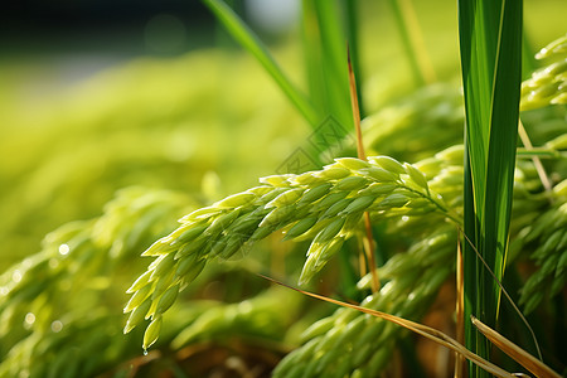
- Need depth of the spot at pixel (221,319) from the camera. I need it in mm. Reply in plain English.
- Along the camera's viewing axis, the spot at pixel (221,319) is 377 mm out.
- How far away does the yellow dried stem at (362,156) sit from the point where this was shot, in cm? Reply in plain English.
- Relative to the camera, the yellow dried stem at (362,156) sits at a depth of 30.8 cm.
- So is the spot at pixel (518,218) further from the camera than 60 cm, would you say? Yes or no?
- no
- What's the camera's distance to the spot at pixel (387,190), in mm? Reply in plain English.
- The spot at pixel (387,190) has a depth from the camera of 267 mm.
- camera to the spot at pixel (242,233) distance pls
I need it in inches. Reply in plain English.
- Looking through the camera, the spot at pixel (242,233) is about 10.2 in away.
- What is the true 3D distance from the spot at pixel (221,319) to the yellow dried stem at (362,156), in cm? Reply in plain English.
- The estimated distance from the yellow dried stem at (362,156) to the spot at pixel (221,319) is 11.3 cm.
